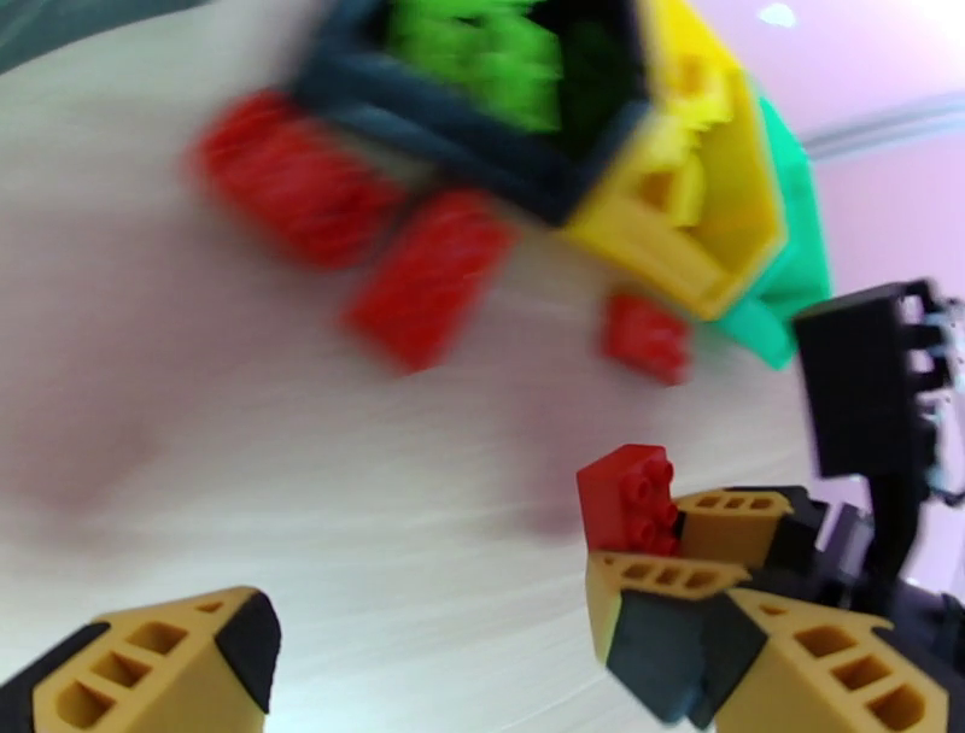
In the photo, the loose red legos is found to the left of the gripper.
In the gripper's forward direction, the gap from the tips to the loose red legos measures 10.1cm.
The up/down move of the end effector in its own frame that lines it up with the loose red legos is 3.8cm up.
